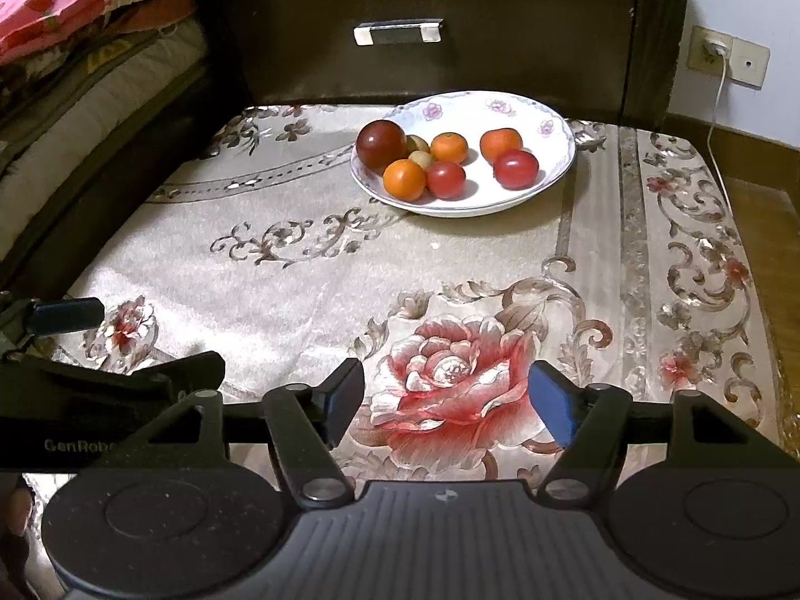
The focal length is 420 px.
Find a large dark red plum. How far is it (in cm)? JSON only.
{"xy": [382, 144], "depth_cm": 30.1}
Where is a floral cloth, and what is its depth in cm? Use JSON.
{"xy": [312, 287], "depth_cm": 27.2}
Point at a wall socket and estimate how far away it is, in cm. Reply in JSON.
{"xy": [728, 56], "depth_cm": 56.2}
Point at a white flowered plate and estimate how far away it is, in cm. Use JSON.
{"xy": [550, 128], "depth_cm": 33.0}
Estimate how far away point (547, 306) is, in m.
0.242
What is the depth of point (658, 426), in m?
0.076
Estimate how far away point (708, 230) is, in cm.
26.8
